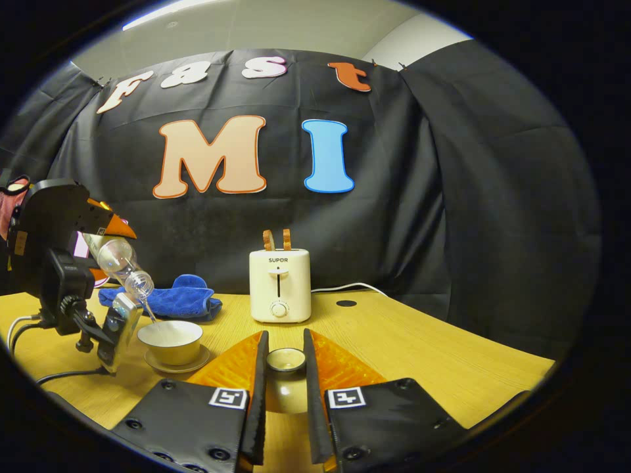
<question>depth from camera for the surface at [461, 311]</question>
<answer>20.3 in</answer>
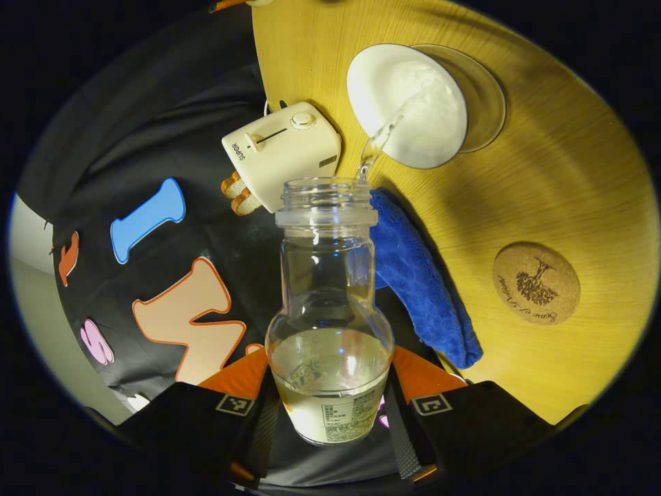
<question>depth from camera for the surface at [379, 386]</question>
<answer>3.3 in</answer>
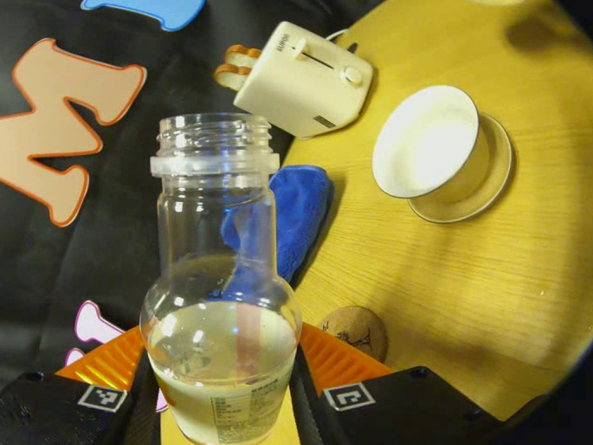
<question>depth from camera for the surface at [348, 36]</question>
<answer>19.3 in</answer>
